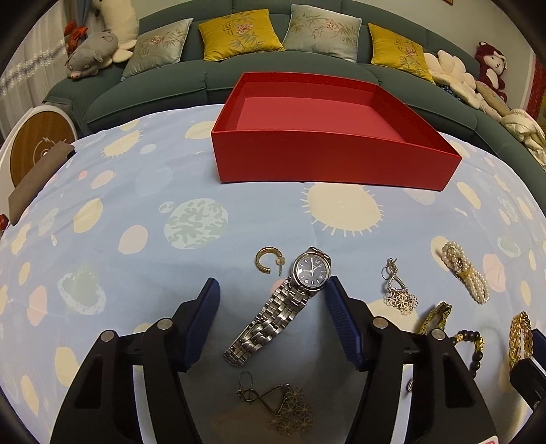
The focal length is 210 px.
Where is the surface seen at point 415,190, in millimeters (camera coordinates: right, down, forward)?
(146, -41, 180)

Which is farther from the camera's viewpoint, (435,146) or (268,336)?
(435,146)

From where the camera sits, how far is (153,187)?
0.178 metres

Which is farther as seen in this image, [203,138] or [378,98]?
[378,98]

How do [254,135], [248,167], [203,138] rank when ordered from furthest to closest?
[203,138], [248,167], [254,135]

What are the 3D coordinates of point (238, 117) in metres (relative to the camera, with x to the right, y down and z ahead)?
(-0.047, -0.145, 0.244)

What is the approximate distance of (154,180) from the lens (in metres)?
0.184

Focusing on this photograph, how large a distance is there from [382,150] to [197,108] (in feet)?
0.959

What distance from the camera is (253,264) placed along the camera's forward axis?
0.133 meters

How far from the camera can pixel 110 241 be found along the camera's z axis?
140 mm

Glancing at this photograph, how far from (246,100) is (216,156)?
0.218 metres

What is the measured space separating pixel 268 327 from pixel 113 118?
1107 mm

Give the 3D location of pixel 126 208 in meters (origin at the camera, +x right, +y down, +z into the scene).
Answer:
(-0.139, -0.020, 0.162)

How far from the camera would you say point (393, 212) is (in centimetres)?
16.0

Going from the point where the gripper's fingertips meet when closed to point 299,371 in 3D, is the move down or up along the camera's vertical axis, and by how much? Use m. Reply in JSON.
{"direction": "down", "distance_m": 0.040}

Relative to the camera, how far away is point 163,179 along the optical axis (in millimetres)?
185

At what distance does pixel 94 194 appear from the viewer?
6.96 inches

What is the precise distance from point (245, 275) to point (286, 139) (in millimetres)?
99

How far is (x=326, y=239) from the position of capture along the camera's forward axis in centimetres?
14.4

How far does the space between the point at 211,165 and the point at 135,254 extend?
11.1 cm

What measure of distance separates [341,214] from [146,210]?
164 mm

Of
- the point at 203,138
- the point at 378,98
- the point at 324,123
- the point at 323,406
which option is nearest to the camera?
the point at 323,406

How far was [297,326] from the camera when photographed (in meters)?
0.109

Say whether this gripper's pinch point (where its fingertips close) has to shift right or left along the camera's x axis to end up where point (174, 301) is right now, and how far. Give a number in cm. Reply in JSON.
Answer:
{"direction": "left", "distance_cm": 6.2}

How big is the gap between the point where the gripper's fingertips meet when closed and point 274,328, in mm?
32

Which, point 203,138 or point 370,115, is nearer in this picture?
point 203,138

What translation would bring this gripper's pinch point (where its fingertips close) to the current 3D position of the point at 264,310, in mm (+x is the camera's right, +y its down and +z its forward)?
(-5, 11, -18)
